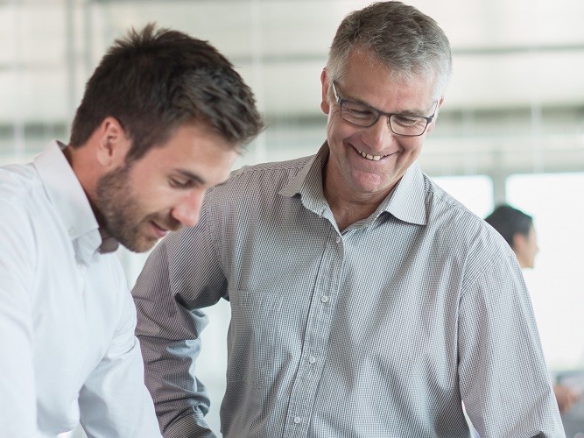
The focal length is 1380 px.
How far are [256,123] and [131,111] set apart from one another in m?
0.15

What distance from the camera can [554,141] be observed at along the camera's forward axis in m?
5.92

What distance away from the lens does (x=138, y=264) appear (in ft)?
20.6

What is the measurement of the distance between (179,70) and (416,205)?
1.92 feet

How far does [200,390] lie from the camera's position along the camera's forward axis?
81.9 inches

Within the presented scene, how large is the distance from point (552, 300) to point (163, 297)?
12.7 feet

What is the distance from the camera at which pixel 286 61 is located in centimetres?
618

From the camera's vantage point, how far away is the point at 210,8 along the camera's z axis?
6276mm

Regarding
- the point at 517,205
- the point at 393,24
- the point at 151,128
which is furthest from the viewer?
the point at 517,205

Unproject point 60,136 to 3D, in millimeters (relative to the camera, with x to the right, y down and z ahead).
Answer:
(-1054, -377, 6301)

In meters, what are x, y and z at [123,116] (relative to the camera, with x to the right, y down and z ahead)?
(-0.18, -0.11, 1.47)

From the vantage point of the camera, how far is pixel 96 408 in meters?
1.64

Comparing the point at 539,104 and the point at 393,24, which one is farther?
the point at 539,104

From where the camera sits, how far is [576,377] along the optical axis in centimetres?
563

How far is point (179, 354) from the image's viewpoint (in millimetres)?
2062

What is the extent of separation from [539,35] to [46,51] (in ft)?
7.20

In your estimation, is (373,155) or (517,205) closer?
(373,155)

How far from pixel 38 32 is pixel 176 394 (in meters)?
4.42

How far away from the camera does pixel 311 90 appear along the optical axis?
20.3ft

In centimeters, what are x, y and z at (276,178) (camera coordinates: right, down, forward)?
(-2, -6, 204)

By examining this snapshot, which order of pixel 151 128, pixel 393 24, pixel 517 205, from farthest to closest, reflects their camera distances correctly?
pixel 517 205 → pixel 393 24 → pixel 151 128

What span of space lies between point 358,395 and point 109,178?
574mm

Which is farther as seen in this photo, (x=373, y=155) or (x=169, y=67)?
(x=373, y=155)
